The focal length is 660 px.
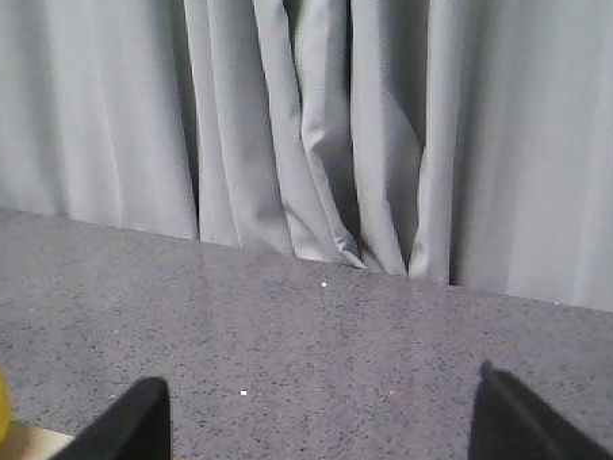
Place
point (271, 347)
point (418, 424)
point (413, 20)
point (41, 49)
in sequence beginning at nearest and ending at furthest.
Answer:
point (418, 424), point (271, 347), point (413, 20), point (41, 49)

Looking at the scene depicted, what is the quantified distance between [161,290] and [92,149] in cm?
24.1

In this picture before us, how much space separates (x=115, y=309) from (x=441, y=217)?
12.20 inches

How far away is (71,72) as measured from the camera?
2.533ft

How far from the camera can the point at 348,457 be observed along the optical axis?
41.4 centimetres

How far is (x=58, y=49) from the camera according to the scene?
0.774 m

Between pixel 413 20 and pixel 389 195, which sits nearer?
pixel 413 20

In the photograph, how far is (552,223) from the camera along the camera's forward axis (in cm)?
59.3

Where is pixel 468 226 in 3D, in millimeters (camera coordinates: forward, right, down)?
(631, 156, -3)

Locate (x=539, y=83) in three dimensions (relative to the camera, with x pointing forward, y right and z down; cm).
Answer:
(56.7, 20.0, -12.6)

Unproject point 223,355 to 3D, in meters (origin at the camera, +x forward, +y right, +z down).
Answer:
(0.529, -0.066, 0.100)

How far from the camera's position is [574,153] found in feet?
1.843

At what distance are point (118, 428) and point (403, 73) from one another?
21.10 inches

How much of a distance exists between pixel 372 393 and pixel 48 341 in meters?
0.274

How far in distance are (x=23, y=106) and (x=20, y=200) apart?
0.125 metres

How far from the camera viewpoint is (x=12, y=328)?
1.904 feet

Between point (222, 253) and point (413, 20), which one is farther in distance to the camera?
point (222, 253)

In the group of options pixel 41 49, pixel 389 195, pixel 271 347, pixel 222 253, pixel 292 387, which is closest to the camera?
pixel 292 387

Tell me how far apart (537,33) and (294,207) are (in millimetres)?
281

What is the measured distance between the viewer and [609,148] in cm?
53.4

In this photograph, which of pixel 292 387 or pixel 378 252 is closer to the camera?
pixel 292 387

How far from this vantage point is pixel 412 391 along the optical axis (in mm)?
476

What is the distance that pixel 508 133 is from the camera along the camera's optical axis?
0.594m
